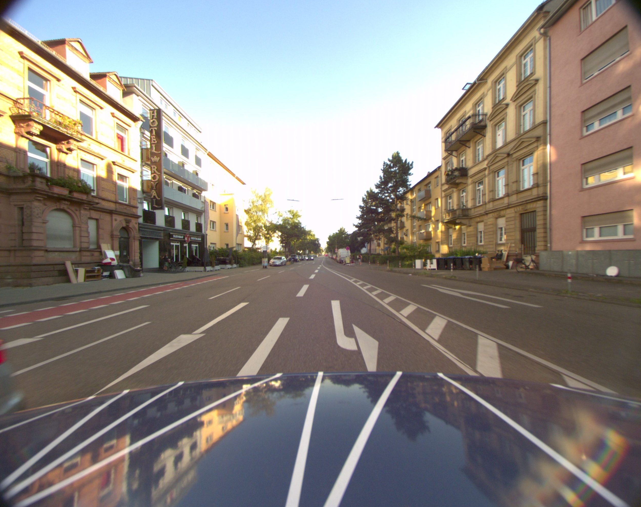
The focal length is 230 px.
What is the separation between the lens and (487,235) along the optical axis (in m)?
20.3

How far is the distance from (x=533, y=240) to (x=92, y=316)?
23405 millimetres

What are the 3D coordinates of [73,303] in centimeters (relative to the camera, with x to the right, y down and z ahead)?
(-996, 203, 938)

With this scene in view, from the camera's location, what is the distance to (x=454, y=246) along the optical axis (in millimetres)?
25708

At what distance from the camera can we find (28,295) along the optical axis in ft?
34.3

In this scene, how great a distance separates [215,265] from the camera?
23810mm

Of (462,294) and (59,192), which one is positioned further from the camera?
(59,192)

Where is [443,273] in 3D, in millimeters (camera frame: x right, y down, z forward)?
(9382, 1504, 17634)

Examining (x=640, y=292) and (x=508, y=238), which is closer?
(x=640, y=292)

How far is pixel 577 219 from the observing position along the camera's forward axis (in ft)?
42.6

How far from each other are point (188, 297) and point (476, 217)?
2402cm

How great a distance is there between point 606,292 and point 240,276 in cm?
2047

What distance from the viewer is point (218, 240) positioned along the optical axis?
34.1 m

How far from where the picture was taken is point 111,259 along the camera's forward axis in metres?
15.9

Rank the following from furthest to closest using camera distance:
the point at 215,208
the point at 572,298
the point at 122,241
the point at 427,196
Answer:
the point at 215,208, the point at 427,196, the point at 122,241, the point at 572,298

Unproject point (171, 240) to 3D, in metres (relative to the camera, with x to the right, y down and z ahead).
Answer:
(-15.10, -1.28, 23.62)

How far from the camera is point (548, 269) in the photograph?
13.7 meters

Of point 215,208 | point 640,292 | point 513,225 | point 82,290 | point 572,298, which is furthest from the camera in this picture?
point 215,208

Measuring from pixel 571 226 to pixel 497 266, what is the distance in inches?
192

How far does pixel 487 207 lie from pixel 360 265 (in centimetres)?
1738

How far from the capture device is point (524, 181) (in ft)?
54.5

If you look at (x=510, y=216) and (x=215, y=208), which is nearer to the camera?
(x=510, y=216)

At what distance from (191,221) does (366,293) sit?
82.7 feet
